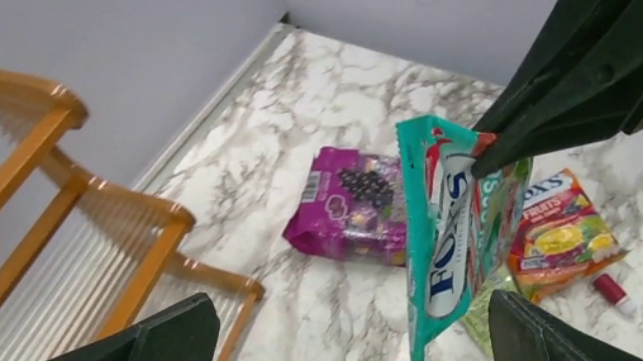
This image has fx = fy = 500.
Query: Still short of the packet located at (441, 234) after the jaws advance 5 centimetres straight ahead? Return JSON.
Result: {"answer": true}
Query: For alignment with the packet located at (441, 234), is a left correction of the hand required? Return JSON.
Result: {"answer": false}
